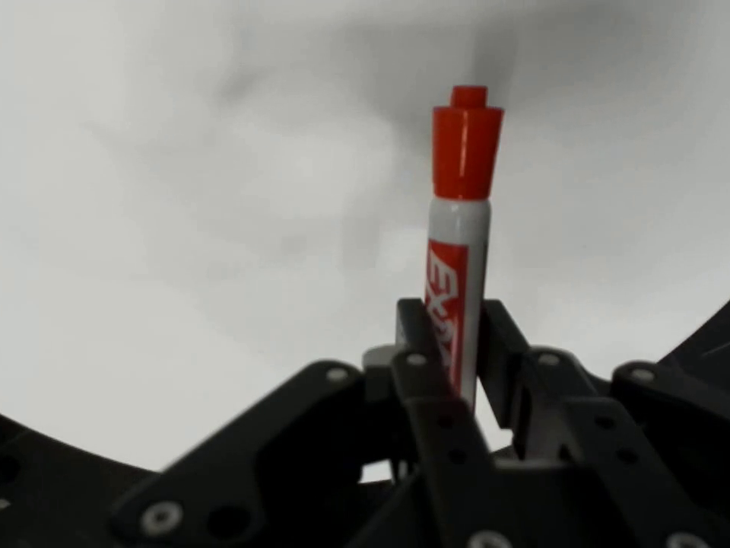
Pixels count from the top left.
How far is the surface at (122, 346) from where the picture was taken? Reply in plain English. -> The distance between the lens and the surface at (122, 346) is 329mm.
the surface at (40, 120) further than 360mm from cam -> No.
i need the depth for the surface at (192, 70)
Reply in plain English. -> The depth of the surface at (192, 70) is 261mm.
